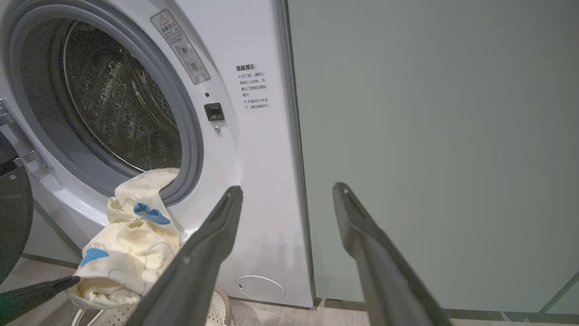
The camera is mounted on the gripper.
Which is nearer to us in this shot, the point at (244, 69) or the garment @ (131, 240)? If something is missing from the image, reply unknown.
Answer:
The point at (244, 69) is closer to the camera.
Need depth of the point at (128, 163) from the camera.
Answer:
Depth: 0.482 meters.
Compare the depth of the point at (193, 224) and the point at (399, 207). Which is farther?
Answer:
The point at (193, 224) is the more distant one.
